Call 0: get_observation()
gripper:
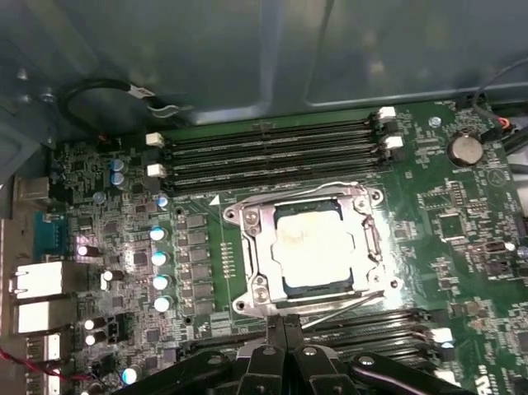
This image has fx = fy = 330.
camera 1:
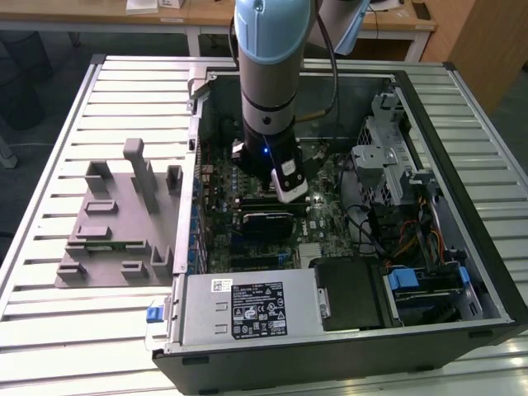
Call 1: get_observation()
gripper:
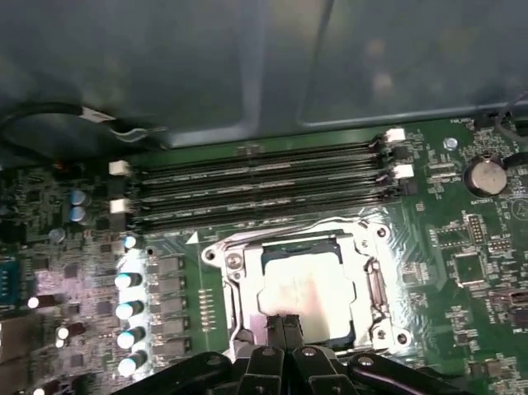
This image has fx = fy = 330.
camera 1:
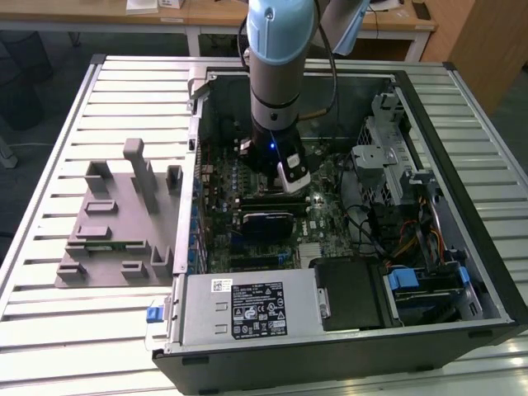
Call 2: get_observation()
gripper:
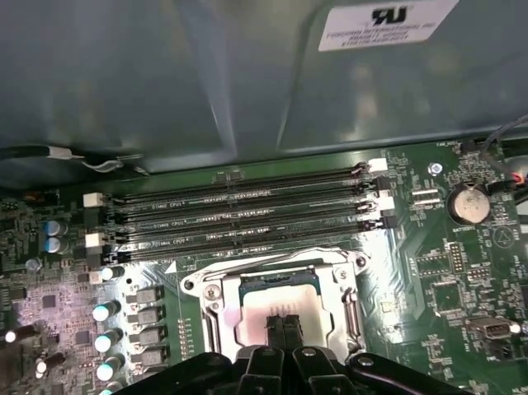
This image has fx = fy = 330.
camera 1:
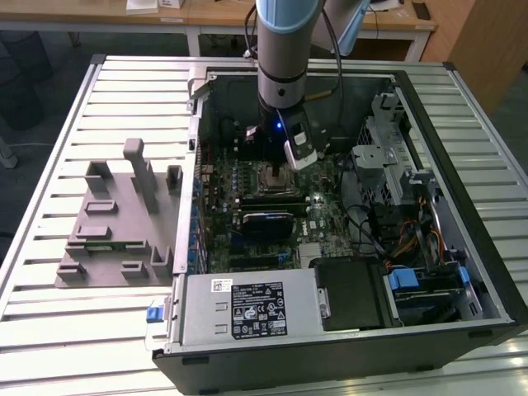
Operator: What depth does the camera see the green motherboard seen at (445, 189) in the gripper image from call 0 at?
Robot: About 21.4cm.
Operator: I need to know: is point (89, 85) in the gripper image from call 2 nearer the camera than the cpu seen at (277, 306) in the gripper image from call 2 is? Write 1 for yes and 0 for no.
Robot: 1
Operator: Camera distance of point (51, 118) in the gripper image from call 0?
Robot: About 17.5cm.
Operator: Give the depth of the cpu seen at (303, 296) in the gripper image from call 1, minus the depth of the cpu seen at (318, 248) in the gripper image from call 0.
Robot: -3.0cm.
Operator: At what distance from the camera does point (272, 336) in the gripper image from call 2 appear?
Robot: About 14.0cm.
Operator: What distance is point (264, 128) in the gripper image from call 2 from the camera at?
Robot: About 14.1cm.
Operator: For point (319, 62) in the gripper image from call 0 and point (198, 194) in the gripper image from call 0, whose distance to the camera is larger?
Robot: Point (198, 194) in the gripper image from call 0.
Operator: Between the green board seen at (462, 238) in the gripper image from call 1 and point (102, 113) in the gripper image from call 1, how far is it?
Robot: About 19.7cm.
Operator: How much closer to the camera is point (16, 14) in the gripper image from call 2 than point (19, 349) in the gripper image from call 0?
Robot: 10.2cm.
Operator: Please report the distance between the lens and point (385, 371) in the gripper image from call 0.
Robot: About 10.0cm.
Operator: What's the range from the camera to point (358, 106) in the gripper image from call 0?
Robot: About 22.4cm.
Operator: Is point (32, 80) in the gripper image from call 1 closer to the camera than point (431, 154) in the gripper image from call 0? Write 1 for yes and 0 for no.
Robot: 1
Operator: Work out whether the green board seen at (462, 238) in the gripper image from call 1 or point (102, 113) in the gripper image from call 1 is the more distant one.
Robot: The green board seen at (462, 238) in the gripper image from call 1.
